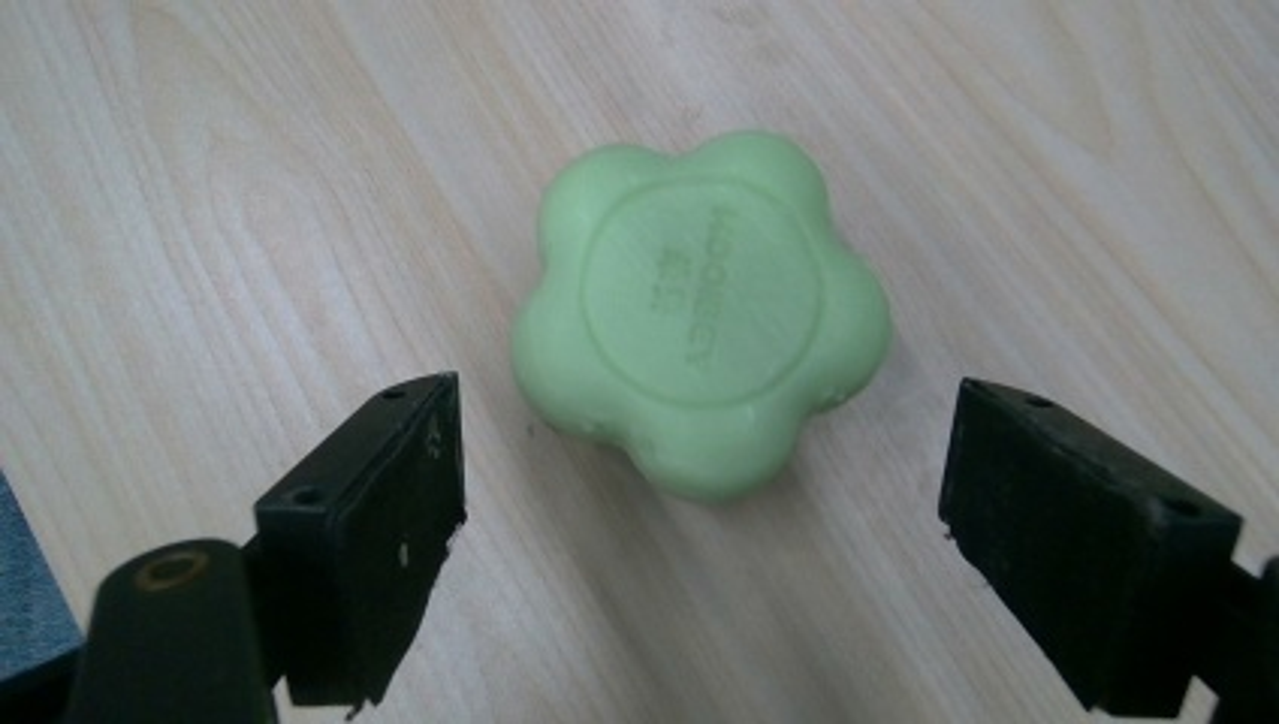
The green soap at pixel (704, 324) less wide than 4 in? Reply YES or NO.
YES

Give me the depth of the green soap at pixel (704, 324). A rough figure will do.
That's 10 cm.

